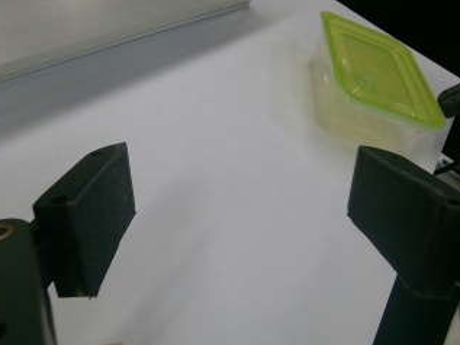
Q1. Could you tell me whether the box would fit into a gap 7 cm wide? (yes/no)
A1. No.

